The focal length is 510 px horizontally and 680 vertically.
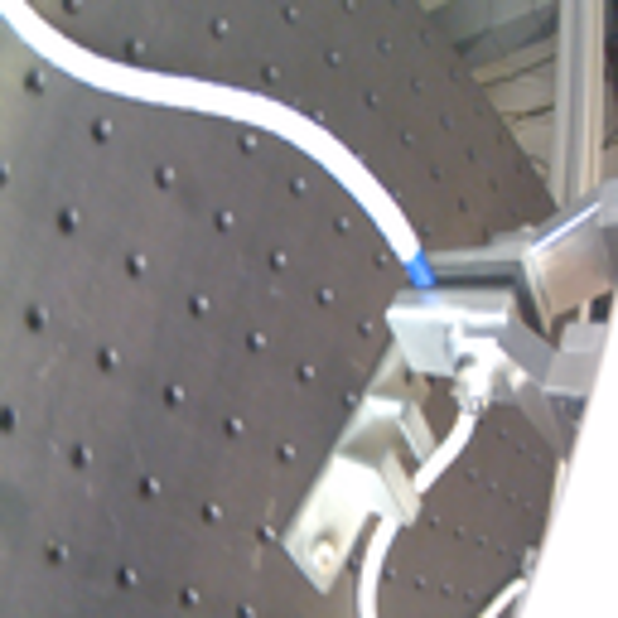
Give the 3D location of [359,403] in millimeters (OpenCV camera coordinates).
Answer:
(24, 30, 225)

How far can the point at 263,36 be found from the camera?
7.80 inches

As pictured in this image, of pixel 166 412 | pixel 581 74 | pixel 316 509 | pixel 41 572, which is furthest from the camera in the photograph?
pixel 581 74

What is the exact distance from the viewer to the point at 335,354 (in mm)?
219

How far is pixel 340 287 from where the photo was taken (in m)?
0.22

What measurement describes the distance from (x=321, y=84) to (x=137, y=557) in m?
0.16

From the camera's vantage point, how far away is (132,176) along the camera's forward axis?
0.545ft

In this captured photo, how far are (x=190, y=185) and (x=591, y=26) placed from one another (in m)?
0.47

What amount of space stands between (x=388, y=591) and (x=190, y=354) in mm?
137

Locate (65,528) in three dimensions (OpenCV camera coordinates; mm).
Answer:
(-78, 52, 150)

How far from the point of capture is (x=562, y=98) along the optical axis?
1.478ft

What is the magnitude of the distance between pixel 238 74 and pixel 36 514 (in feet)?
0.46

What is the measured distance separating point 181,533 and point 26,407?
0.06 metres

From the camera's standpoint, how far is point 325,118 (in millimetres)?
217

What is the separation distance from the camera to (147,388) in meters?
0.17

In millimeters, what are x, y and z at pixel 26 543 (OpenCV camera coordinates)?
(-89, 55, 142)

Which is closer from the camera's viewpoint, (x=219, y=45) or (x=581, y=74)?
(x=219, y=45)

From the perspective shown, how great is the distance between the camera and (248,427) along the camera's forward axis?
0.632 feet

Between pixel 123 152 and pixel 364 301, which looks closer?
pixel 123 152

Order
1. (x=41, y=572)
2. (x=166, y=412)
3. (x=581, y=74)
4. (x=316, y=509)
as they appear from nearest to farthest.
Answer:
1. (x=41, y=572)
2. (x=166, y=412)
3. (x=316, y=509)
4. (x=581, y=74)

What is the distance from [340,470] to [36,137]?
15.2 cm

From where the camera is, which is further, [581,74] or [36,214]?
[581,74]

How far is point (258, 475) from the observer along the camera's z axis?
195 millimetres
